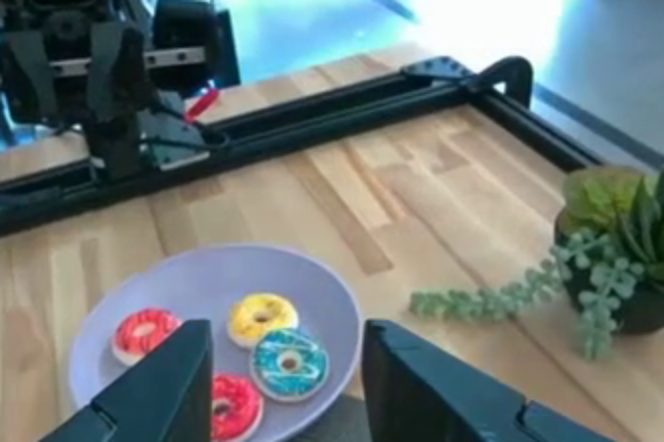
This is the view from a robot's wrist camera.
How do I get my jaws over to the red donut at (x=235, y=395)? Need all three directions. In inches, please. left: 0.6 inches; down: 6.6 inches; forward: 9.6 inches
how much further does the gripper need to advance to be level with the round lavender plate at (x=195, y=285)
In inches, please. 14.3 inches
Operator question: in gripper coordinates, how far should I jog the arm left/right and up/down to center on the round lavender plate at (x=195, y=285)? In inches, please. left: 1.8 inches; down: 5.8 inches
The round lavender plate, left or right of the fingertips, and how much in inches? left: 1.8 inches
